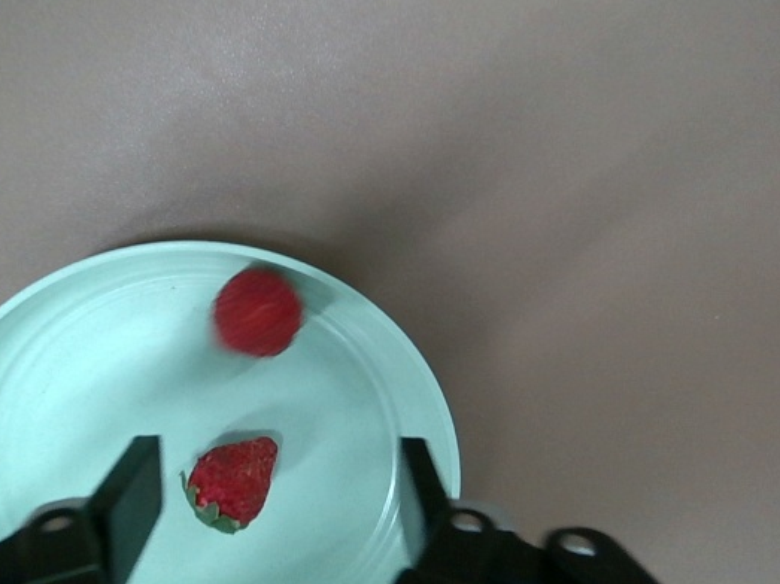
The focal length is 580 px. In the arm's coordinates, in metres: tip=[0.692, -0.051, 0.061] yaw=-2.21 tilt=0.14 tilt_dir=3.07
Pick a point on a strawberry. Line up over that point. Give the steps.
Strawberry: pixel (227, 484)
Where the gripper would land: (277, 371)
Error right in the image ≈ -0.019 m
Error up in the image ≈ -0.033 m
Image right, in the arm's axes = (cos(yaw), sin(yaw)) = (cos(-2.21), sin(-2.21)) = (-0.597, -0.803)
Image up, in the arm's axes = (-sin(yaw), cos(yaw)) = (0.803, -0.597)
Move = error right × image right + error up × image up = -0.019 × (-0.597, -0.803) + (-0.033) × (0.803, -0.597) = (-0.015, 0.035) m
New position = tip + move = (0.692, -0.051) + (-0.015, 0.035) = (0.677, -0.016) m
Distance to move = √((-0.015)² + 0.035²) = 0.038 m
Lined up to begin with (within 0.02 m)? 0.038 ≥ 0.02, so no
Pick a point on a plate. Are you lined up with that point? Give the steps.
Plate: pixel (100, 356)
Where the gripper would land: (277, 371)
Error right in the image ≈ -0.066 m
Error up in the image ≈ 0.010 m
Image right, in the arm's axes = (cos(yaw), sin(yaw)) = (cos(-2.21), sin(-2.21)) = (-0.597, -0.803)
Image up, in the arm's axes = (-sin(yaw), cos(yaw)) = (0.803, -0.597)
Move = error right × image right + error up × image up = -0.066 × (-0.597, -0.803) + 0.010 × (0.803, -0.597) = (0.047, 0.047) m
New position = tip + move = (0.692, -0.051) + (0.047, 0.047) = (0.739, -0.004) m
Distance to move = √(0.047² + 0.047²) = 0.066 m
Lined up (within 0.02 m)? 0.066 ≥ 0.02, so no
